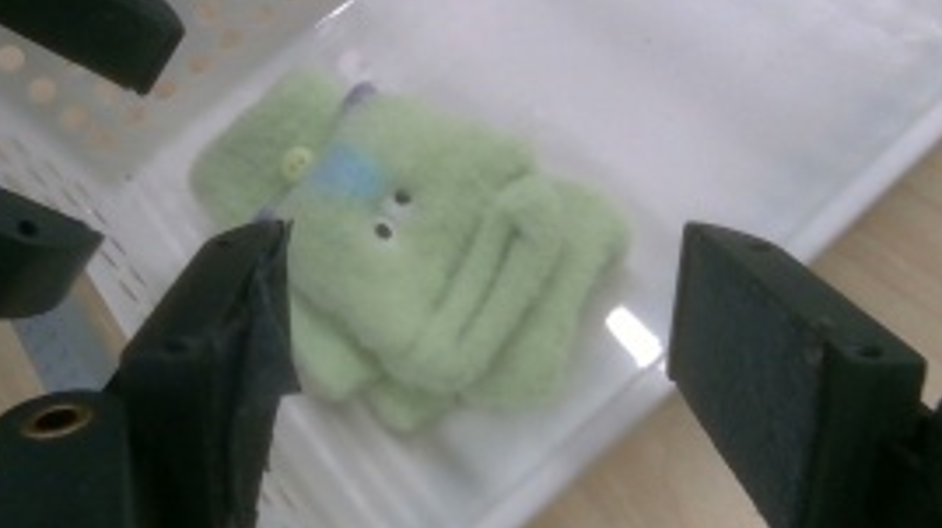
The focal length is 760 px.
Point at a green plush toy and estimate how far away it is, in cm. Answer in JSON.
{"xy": [456, 250], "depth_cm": 20.0}
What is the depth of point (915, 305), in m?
0.205
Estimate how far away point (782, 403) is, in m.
0.079
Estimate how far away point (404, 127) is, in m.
0.205
